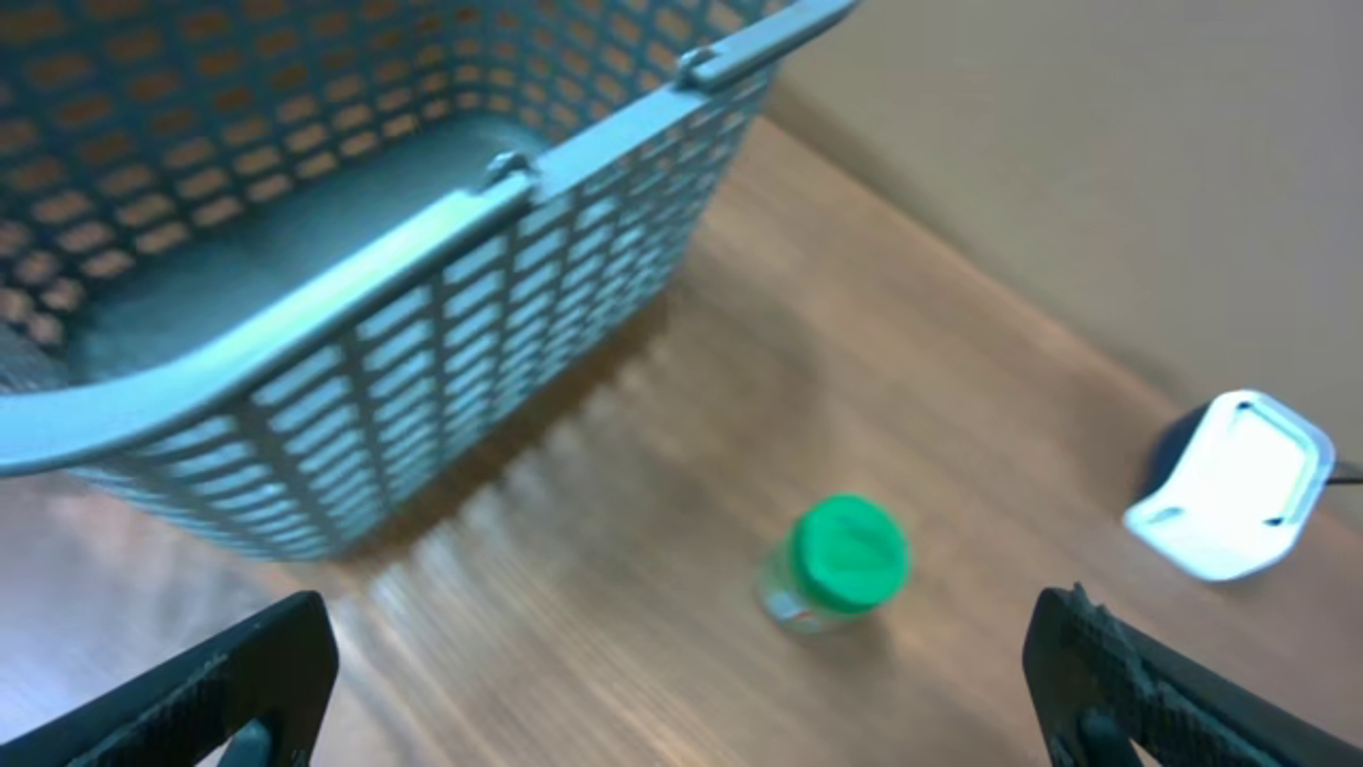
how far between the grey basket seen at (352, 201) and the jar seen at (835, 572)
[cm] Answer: approximately 43.4 cm
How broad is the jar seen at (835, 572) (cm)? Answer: approximately 6.1 cm
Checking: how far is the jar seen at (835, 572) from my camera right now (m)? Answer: approximately 0.388 m
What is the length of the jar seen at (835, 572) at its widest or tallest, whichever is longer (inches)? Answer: approximately 3.8 in
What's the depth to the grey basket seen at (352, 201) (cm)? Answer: approximately 51.8 cm
